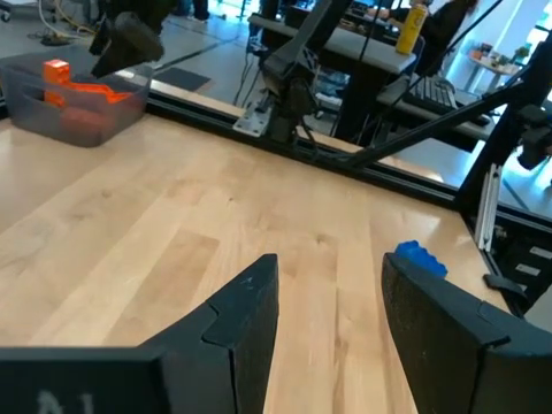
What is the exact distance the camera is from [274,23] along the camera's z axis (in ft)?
3.54

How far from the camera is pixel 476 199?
66.1cm

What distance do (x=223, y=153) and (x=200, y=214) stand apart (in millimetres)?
183

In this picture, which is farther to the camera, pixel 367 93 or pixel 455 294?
pixel 367 93

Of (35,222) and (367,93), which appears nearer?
(35,222)

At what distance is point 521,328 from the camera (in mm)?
61

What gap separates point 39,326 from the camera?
0.29m

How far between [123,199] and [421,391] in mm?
429

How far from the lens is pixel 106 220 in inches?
16.12

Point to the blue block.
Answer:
[418, 258]

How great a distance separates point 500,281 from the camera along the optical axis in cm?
50.4

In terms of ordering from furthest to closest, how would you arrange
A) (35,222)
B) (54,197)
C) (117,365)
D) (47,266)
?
1. (54,197)
2. (35,222)
3. (47,266)
4. (117,365)

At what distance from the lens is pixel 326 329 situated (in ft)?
1.18

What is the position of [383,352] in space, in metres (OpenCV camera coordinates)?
(0.103, 0.140, 0.351)

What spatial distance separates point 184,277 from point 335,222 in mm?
245

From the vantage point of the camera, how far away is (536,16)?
3721 millimetres

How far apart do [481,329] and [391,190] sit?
0.64 meters

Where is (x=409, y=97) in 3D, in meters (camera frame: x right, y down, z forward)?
(0.383, -0.314, 1.050)
